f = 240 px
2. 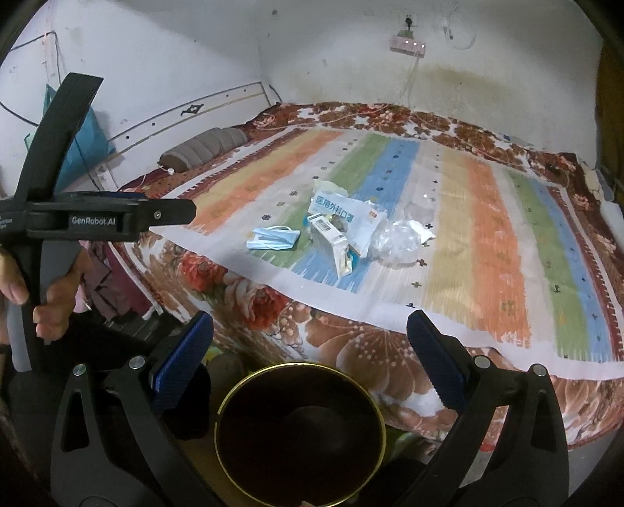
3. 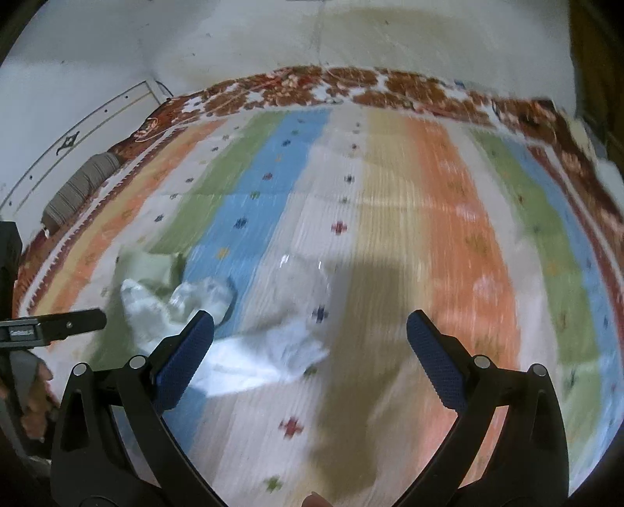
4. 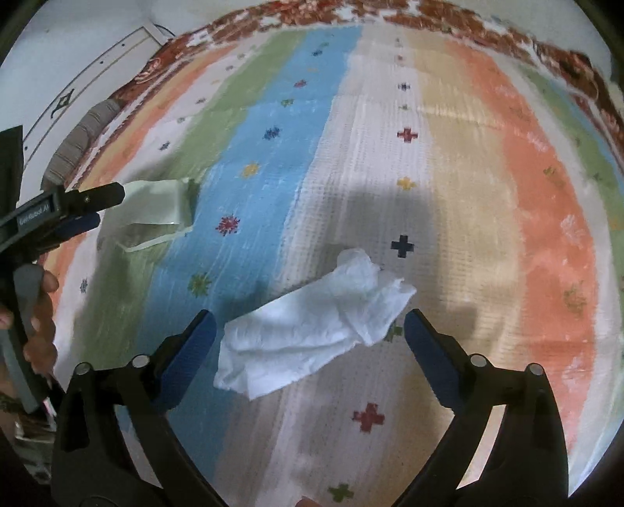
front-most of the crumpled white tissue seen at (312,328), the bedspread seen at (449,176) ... crumpled white tissue
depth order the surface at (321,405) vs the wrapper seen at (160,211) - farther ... wrapper seen at (160,211)
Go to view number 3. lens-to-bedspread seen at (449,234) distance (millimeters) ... 282
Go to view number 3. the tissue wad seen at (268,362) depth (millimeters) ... 193
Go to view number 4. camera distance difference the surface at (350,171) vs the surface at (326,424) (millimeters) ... 79
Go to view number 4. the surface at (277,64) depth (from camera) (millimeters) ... 335
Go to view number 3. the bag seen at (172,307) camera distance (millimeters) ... 205
